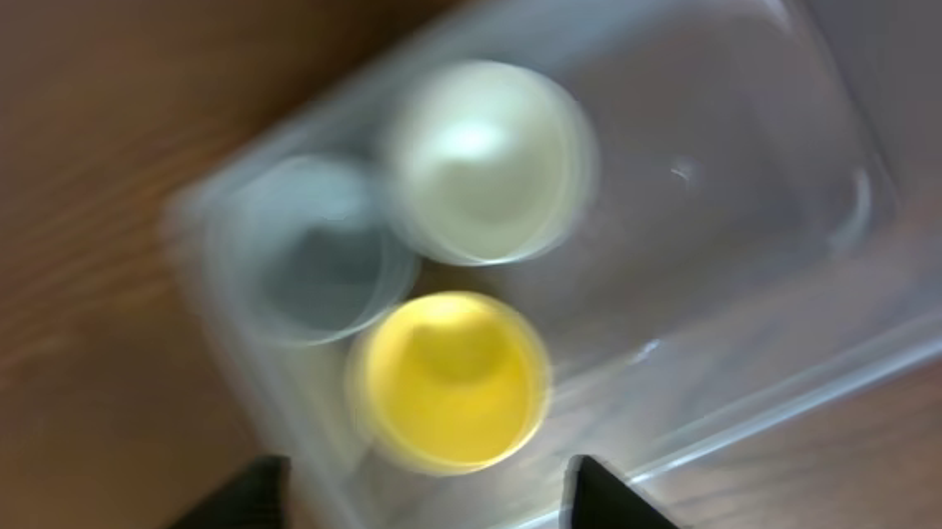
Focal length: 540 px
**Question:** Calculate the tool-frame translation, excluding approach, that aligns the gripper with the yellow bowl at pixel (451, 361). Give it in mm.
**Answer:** 17mm right, 69mm down

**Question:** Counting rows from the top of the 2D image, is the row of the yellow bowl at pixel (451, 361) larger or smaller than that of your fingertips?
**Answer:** smaller

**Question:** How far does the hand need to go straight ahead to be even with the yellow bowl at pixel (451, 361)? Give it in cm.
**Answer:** roughly 14.5cm

